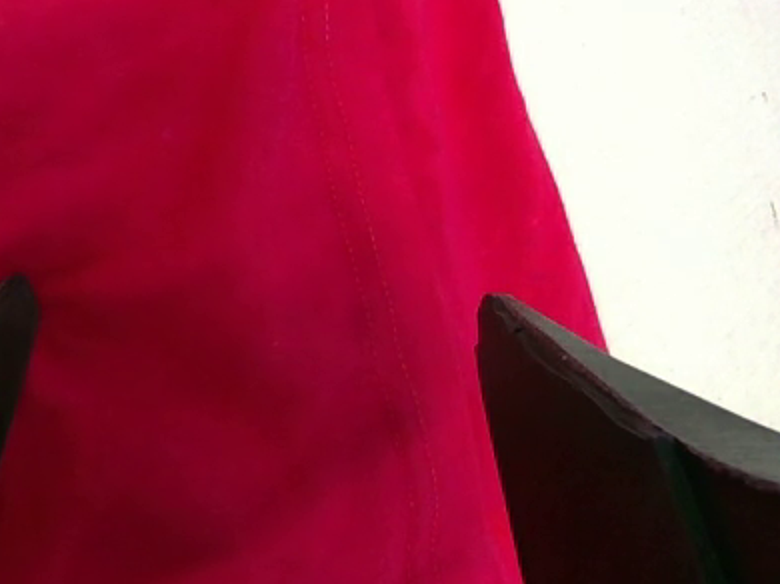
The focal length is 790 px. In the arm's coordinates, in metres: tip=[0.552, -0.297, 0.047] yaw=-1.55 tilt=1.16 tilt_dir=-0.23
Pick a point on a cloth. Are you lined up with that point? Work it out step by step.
Cloth: at (115, 15)
Where the gripper would land if lowered straight down: (223, 306)
Gap right in the image ≈ -0.027 m
Gap up in the image ≈ 0.057 m
Image right, in the arm's axes = (cos(yaw), sin(yaw)) = (cos(-1.55), sin(-1.55)) = (0.021, -1.000)
Image up, in the arm's axes = (-sin(yaw), cos(yaw)) = (1.000, 0.021)
Move = gap right × image right + gap up × image up = -0.027 × (0.021, -1.000) + 0.057 × (1.000, 0.021) = (0.056, 0.028) m
New position = tip + move = (0.552, -0.297) + (0.056, 0.028) = (0.608, -0.269) m
Distance to move = √(0.056² + 0.028²) = 0.063 m
Lined up (within 0.02 m)? 0.063 ≥ 0.02, so no
